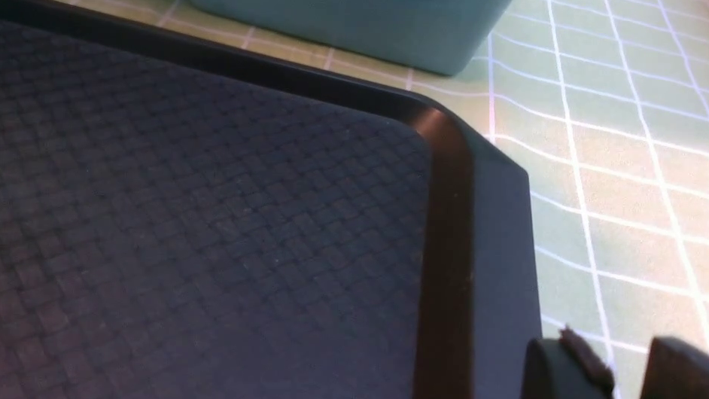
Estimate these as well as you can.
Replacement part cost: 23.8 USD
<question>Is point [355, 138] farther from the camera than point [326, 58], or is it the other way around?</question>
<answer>Point [326, 58]</answer>
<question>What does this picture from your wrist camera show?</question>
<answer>It shows a close view of a dark, textured tray with a raised rim, with part of a blue-green object behind it and gripper tips at the lower right.</answer>
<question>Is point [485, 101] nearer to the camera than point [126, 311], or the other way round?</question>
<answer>Point [126, 311]</answer>
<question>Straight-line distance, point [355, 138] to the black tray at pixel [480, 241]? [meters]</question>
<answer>Roughly 0.101m</answer>
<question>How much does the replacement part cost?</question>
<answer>The replacement part costs 23.8 USD.</answer>
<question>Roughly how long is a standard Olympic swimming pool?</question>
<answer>50 metres</answer>
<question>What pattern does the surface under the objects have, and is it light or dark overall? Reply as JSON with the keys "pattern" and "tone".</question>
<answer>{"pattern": "grid of pale lines", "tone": "light"}</answer>
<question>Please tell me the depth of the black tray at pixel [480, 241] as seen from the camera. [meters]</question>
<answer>Roughly 0.251m</answer>
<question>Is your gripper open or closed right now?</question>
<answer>It looks open.</answer>
